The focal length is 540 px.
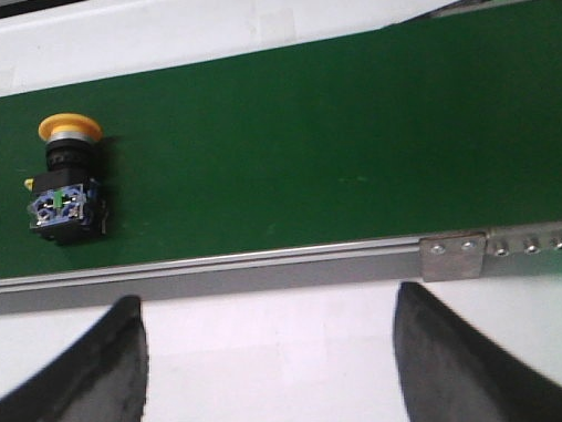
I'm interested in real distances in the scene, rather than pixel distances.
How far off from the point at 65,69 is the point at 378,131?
0.33 meters

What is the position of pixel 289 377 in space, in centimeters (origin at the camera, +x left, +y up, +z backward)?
(-0.5, -10.2, -34.2)

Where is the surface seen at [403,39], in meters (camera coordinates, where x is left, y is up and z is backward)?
(-0.077, 0.109, -0.344)

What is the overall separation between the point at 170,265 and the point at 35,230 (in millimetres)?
86

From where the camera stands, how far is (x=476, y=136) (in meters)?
0.31

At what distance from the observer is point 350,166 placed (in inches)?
12.42

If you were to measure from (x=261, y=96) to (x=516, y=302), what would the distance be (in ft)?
0.65

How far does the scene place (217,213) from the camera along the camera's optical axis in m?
0.32

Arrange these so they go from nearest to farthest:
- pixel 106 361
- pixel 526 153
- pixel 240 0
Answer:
pixel 106 361 < pixel 526 153 < pixel 240 0

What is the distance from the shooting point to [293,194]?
1.037 ft

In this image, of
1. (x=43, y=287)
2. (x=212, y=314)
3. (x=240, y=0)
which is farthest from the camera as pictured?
(x=240, y=0)

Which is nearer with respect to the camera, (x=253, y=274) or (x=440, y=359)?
(x=440, y=359)

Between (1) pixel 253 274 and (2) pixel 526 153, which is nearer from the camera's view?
(2) pixel 526 153

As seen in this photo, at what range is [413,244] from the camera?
0.30 metres

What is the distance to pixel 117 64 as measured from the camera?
1.613 feet

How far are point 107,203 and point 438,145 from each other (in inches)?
8.04

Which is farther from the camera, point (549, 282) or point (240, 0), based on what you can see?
point (240, 0)

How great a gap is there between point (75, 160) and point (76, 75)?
191mm

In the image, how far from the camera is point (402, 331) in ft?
0.37

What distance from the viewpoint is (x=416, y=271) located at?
0.35 m

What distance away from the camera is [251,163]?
13.05 inches

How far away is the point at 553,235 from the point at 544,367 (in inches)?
3.28

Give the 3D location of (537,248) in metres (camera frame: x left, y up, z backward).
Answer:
(-0.130, -0.019, -0.284)
